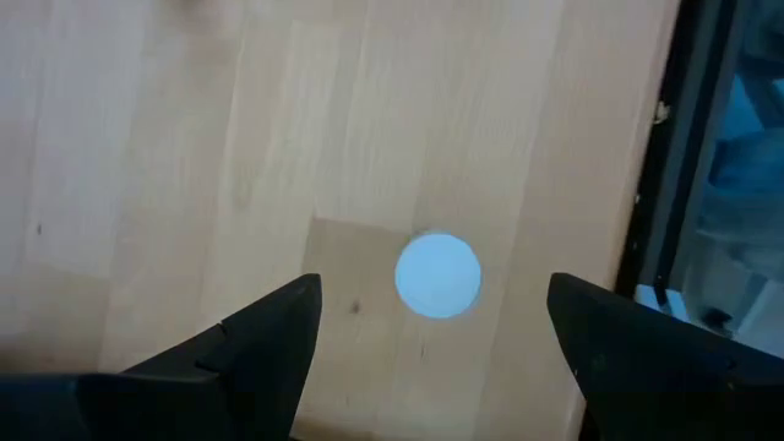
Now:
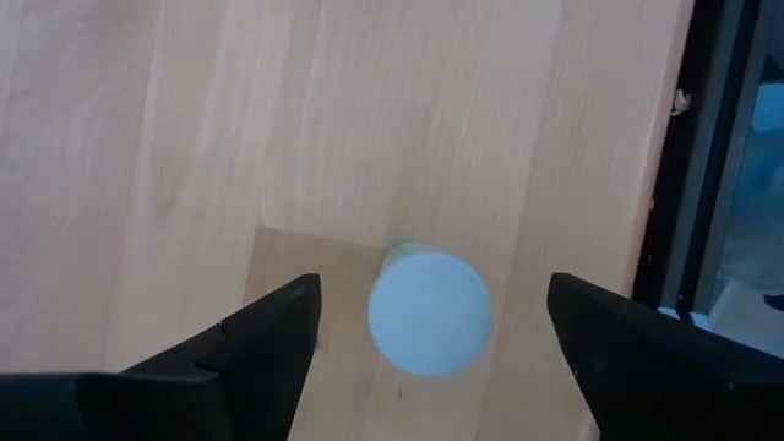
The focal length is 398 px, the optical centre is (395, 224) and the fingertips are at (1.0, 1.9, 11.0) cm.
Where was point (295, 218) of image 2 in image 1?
[342, 210]
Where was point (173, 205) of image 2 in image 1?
[249, 200]
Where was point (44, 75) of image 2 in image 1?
[153, 105]
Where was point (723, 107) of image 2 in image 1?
[698, 106]
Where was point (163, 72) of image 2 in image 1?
[241, 98]
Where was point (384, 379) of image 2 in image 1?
[409, 336]
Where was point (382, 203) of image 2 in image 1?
[409, 197]
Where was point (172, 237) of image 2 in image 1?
[247, 226]
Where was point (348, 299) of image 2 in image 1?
[380, 273]
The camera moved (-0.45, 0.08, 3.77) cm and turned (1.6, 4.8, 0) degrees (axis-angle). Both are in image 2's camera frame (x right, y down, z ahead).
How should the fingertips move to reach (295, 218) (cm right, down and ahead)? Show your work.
Same point in image 1: (342, 210)
Lens distortion: small, but the shift is too small to rely on once the turn is undone
Estimated depth ≈ 14.2 cm
Right of the camera = (x − centre x) × depth / focal length = (295 − 395) × 14.2 / 398 = -3.6 cm
Down from the camera = (y − centre y) × depth / focal length = (218 − 224) × 14.2 / 398 = -0.2 cm
Offset = (right, down, depth) − fingertips = (-3.6, -0.2, 14.2) − (1.0, 1.9, 11.0) = (-4.6, -2.1, 3.2) cm
Between the fingers? no
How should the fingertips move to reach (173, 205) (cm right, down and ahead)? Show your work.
Same point in image 1: (249, 200)
Lens distortion: small
Without the rotation = (249, 200) rotated by (-1.6, -4.8, 0) degrees = (210, 210)
Parallax in x = 210 − 173 = 37 px
Pixels from centre = 210 − 395 = -185 px
Depth = (focal length × move right − pixels from centre × move ahead) / parallax = (398 × (-0.45) − (-185) × 3.77) / 37 = (-179.1 − (-697.45)) / 37 = 518.35 / 37 = 14.0 cm
Right of the camera = (x − centre x) × depth / focal length = (173 − 395) × 14.0 / 398 = -7.8 cm
Down from the camera = (y − centre y) × depth / focal length = (205 − 224) × 14.0 / 398 = -0.7 cm
Offset = (right, down, depth) − fingertips = (-7.8, -0.7, 14.0) − (1.0, 1.9, 11.0) = (-8.8, -2.6, 3.0) cm
Between the fingers? no
